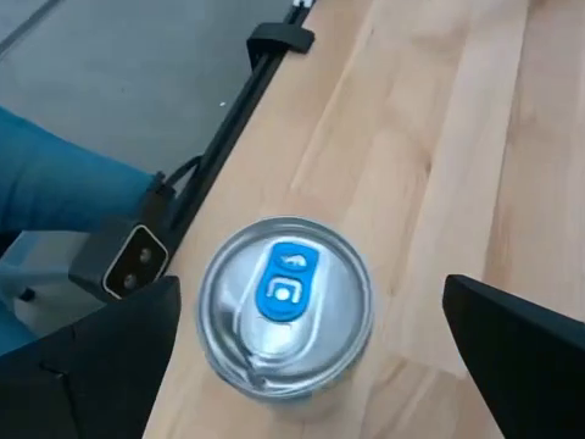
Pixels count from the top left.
Q: How much is the distance from the point at [82, 134] to the point at [123, 111]? I need it in m.
A: approximately 0.174 meters
Q: Say the depth of the point at [38, 257]. I need it in m.
A: approximately 1.090 meters
Q: Tell me: the point at [433, 238] or the point at [57, 243], which is nearer the camera?
A: the point at [433, 238]
Q: If I drew a straight line from the point at [489, 355] to the point at [38, 257], how long would it be? I need it in m.
A: approximately 1.263 meters
Q: Can you tell how much farther the camera is from the point at [82, 134] than from the point at [489, 355]? I need it in m.
A: approximately 1.350 meters
Q: Please report the distance between the lens and the point at [544, 117]. I need it in m.
A: approximately 0.296 meters
